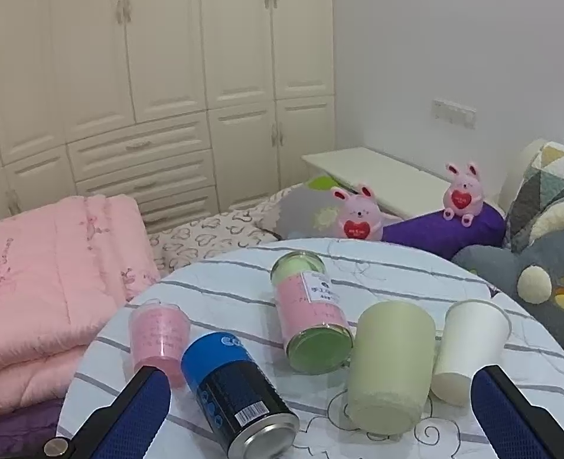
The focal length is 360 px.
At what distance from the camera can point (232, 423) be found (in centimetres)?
23.7

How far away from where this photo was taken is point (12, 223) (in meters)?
1.158

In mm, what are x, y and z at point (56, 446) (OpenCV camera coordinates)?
(-56, 49, 63)

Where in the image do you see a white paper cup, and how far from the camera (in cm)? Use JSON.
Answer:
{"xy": [469, 349], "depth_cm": 27.5}

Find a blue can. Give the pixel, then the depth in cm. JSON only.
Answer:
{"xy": [238, 398], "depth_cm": 25.2}

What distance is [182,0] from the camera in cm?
157.1

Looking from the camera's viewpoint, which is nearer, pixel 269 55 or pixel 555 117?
pixel 555 117

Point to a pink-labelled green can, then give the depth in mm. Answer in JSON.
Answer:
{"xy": [312, 313], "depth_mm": 331}

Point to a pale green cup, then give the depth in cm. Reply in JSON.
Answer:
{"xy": [393, 367], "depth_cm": 26.4}

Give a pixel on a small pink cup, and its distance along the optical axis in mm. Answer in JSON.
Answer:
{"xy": [158, 338], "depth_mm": 324}

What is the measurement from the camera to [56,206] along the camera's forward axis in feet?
4.228

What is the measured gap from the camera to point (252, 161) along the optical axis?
6.920 feet

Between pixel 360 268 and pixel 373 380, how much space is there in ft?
0.801

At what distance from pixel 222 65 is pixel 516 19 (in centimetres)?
143.6

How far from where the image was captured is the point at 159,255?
1.417 meters

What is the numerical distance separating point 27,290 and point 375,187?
1.270 meters

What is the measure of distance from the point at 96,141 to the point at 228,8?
0.970 m

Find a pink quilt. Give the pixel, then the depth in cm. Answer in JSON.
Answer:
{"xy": [7, 301], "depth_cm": 72.9}

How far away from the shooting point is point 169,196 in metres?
1.975

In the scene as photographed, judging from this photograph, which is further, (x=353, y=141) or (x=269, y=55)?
(x=353, y=141)

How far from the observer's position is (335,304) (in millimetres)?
349

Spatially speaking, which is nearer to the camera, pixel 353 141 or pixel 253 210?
pixel 253 210

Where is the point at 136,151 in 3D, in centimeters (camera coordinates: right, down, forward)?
(-78.1, -42.6, 181.0)
